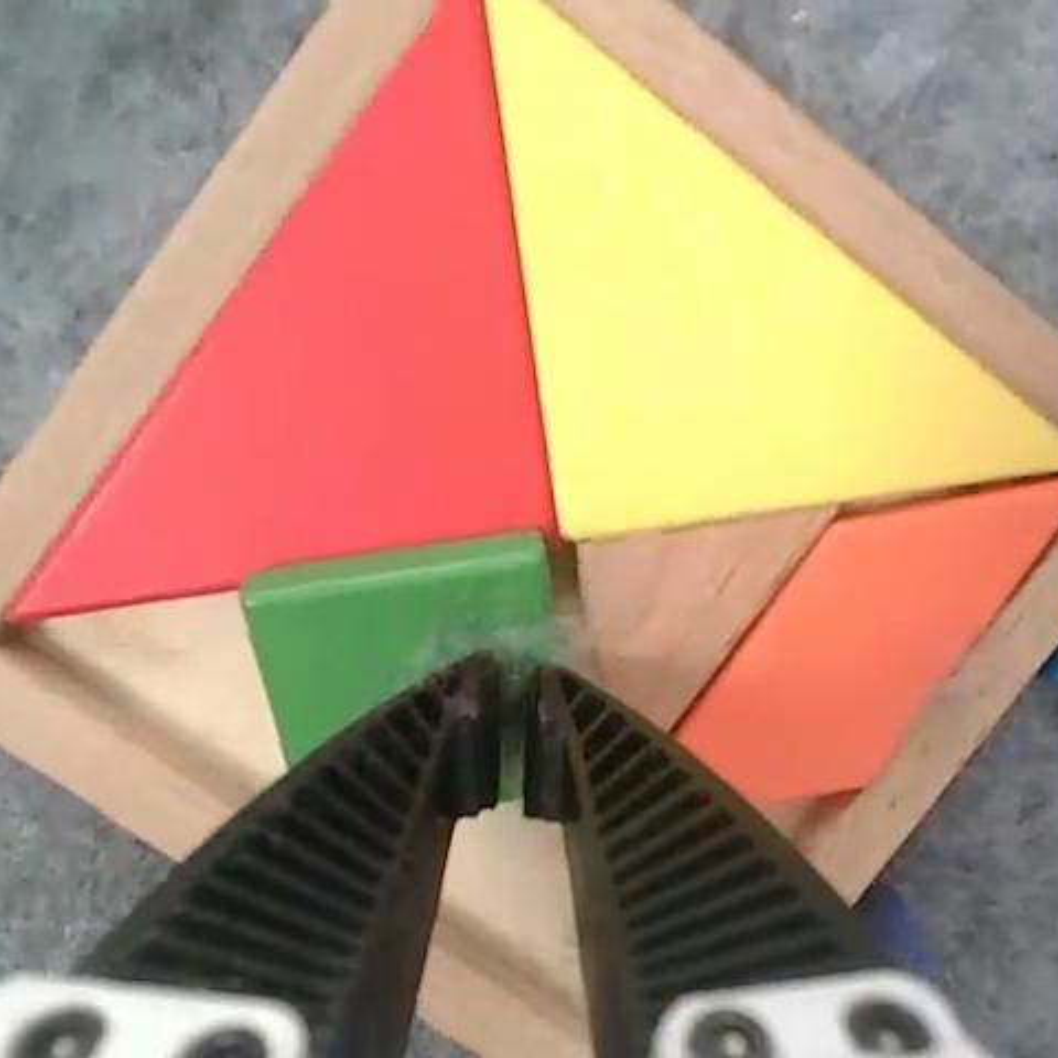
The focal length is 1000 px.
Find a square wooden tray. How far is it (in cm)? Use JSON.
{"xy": [137, 704], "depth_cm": 13.3}
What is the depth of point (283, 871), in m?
0.09
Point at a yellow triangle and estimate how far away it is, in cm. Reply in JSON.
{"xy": [728, 369], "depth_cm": 12.8}
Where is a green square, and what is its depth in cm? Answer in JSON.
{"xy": [347, 629], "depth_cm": 12.6}
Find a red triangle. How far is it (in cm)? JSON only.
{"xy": [351, 408], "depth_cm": 12.6}
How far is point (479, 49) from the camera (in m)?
0.12
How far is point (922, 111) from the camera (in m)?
0.14
